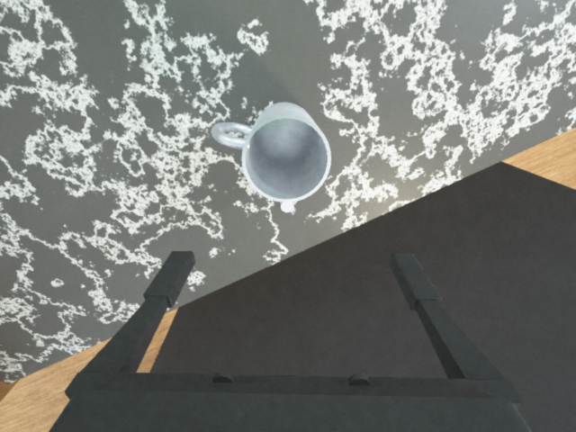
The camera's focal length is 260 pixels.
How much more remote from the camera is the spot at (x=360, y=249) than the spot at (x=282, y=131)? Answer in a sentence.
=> The gap is 52.4 centimeters.
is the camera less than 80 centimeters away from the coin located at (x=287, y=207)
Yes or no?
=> yes
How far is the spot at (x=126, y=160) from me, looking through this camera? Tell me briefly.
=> About 33.5 centimeters from the camera.
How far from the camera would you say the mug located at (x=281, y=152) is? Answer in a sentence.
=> It's roughly 33.1 centimeters from the lens.
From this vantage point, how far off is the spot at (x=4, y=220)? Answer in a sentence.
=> The spot at (x=4, y=220) sits about 37.1 centimeters away.
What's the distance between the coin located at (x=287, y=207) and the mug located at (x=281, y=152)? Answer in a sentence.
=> I get 8.0 centimeters.
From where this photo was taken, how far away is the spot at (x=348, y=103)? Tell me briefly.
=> 31.0 centimeters.
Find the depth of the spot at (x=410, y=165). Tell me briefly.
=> Somewhere near 34.8 centimeters.
